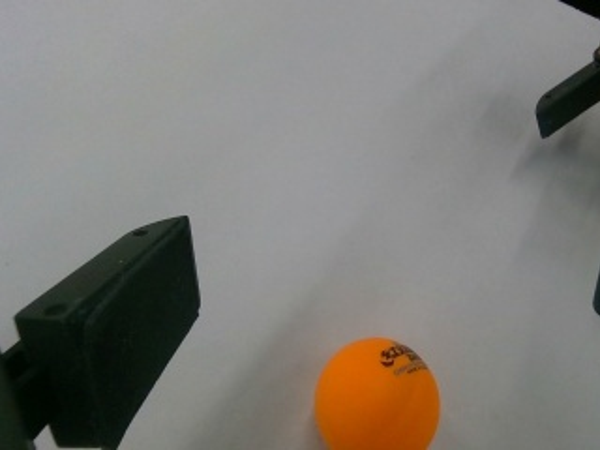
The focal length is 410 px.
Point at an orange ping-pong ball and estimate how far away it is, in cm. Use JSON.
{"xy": [377, 394], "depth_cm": 11.6}
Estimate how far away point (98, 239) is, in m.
0.16
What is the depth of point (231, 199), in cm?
18.7
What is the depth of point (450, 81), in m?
0.27
